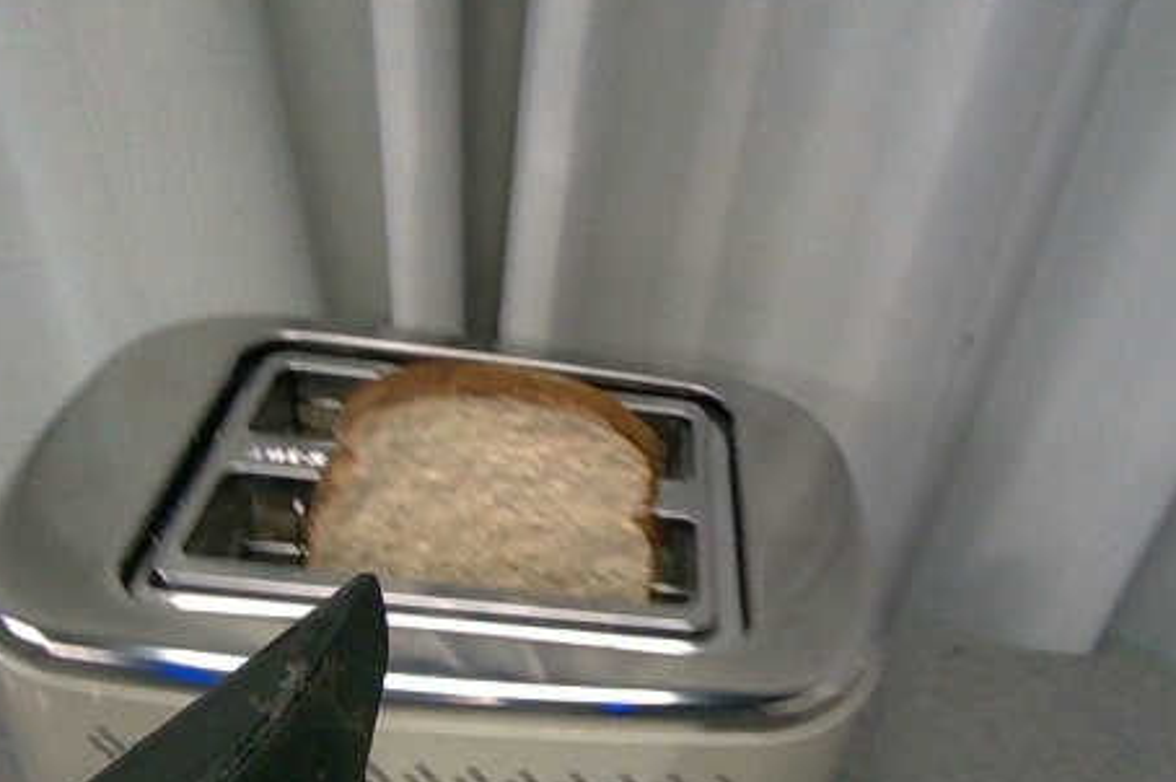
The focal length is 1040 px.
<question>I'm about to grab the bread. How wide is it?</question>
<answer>Best guess: 6.3 centimetres.</answer>
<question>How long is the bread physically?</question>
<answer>I'd guess 9.2 centimetres.</answer>
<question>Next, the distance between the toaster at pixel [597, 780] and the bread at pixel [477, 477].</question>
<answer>My estimate is 8.9 centimetres.</answer>
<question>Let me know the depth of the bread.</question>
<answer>The bread sits about 29.2 centimetres away.</answer>
